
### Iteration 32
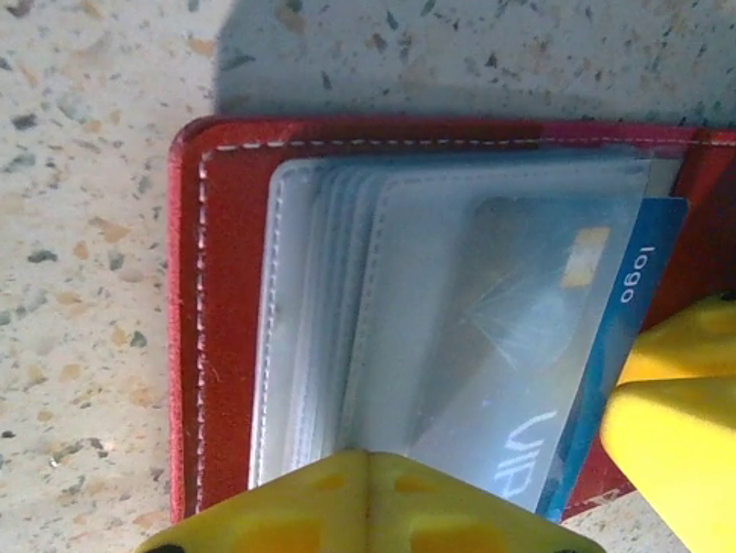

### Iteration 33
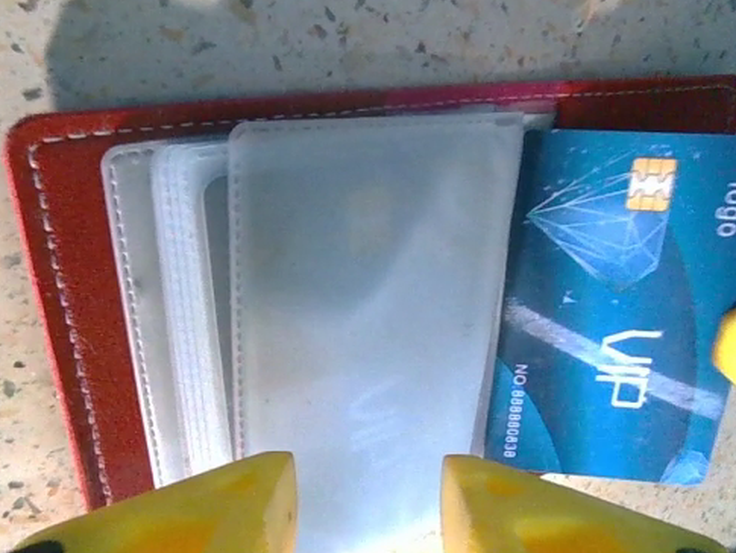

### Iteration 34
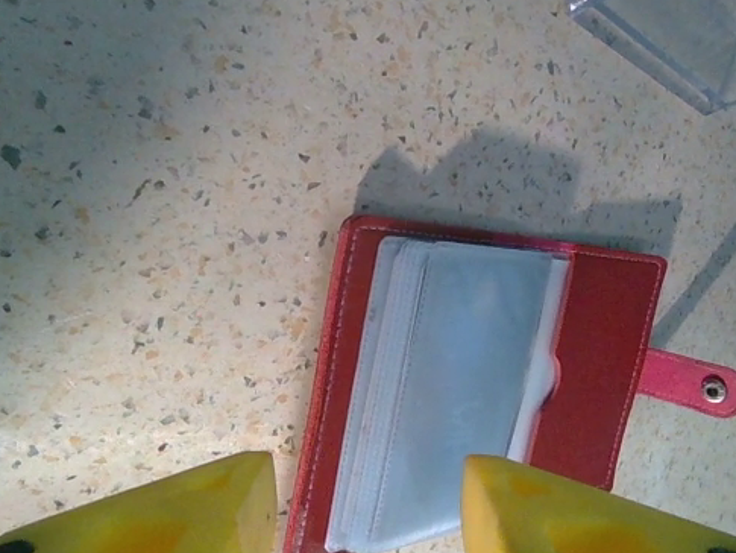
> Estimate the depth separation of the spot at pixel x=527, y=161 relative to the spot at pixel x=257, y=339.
42 mm.
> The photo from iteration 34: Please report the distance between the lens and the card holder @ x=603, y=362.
235 mm.
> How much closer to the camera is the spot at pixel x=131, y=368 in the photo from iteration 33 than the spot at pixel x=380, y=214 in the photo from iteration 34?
64 mm.
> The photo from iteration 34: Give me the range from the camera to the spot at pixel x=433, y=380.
175 mm.
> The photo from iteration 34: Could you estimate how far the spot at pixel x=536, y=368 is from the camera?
213 mm.
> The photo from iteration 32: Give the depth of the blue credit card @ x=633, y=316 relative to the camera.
117 mm.
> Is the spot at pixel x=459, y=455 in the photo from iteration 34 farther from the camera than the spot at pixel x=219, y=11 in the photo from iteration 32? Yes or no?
Yes.
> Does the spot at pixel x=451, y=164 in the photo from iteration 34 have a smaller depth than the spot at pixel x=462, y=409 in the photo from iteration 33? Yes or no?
No.
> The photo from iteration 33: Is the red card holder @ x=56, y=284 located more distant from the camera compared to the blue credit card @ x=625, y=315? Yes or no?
No.
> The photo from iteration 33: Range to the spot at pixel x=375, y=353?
113 mm.
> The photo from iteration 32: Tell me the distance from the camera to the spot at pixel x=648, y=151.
108 mm.
